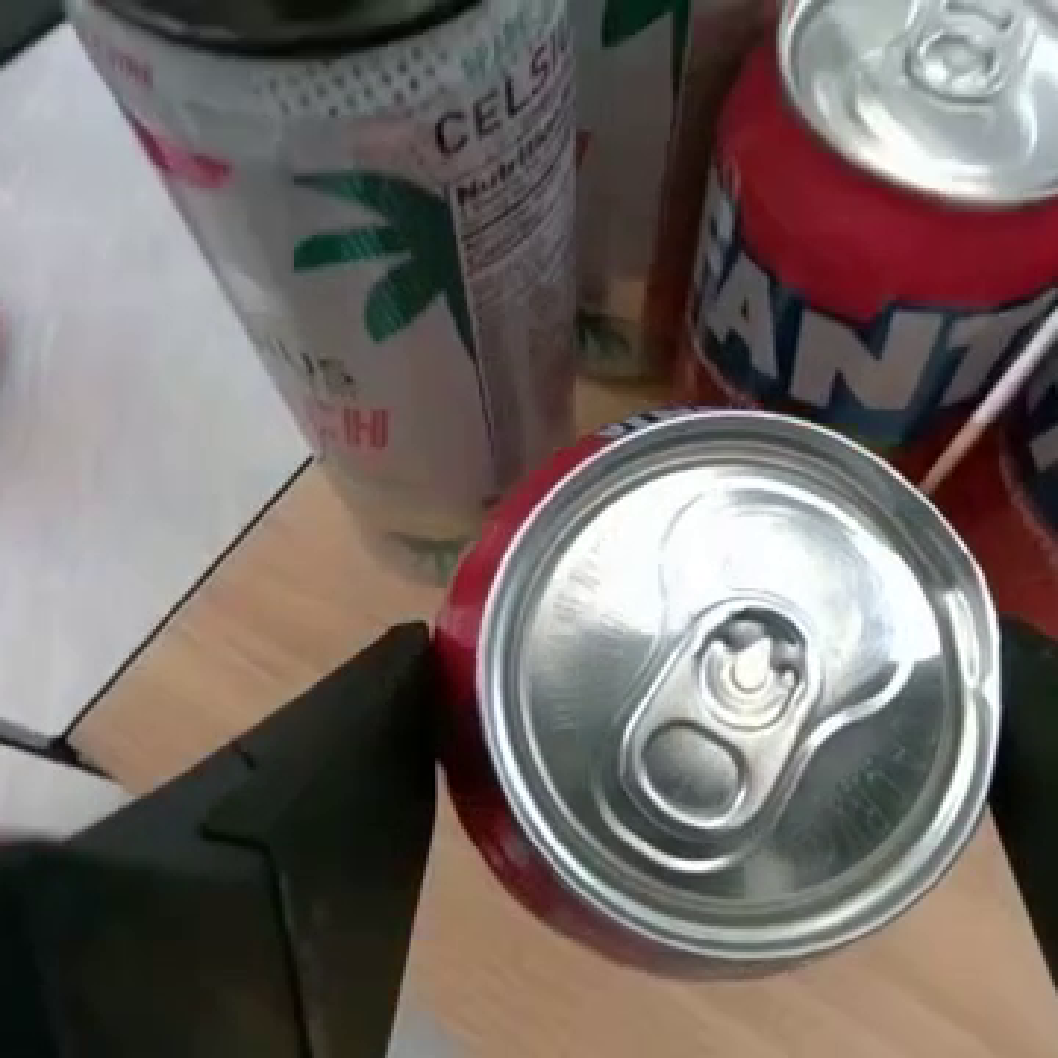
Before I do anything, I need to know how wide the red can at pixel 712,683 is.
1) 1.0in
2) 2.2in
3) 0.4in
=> 2
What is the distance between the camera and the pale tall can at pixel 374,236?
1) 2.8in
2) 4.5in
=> 2
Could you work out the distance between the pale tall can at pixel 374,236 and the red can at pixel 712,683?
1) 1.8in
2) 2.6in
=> 2
